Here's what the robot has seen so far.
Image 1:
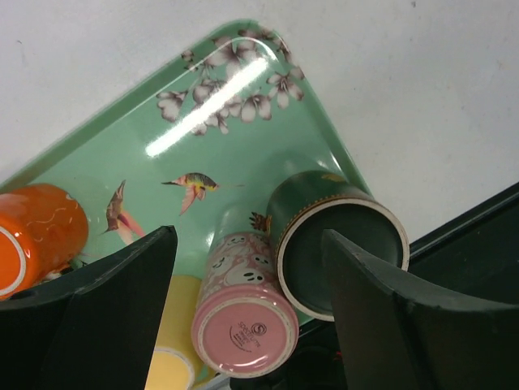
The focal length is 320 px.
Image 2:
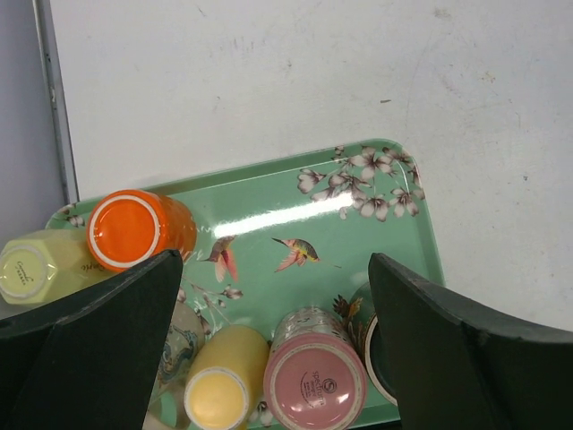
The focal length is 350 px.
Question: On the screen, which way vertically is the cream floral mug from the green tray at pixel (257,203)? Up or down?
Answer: down

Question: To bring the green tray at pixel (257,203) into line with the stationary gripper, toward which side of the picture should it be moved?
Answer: right

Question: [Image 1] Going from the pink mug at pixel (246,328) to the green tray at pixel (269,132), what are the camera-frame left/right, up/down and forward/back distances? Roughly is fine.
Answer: right 21mm, up 168mm, forward 73mm

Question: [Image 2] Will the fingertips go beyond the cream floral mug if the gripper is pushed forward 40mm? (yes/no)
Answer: no

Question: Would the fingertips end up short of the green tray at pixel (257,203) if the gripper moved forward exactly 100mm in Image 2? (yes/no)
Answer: yes

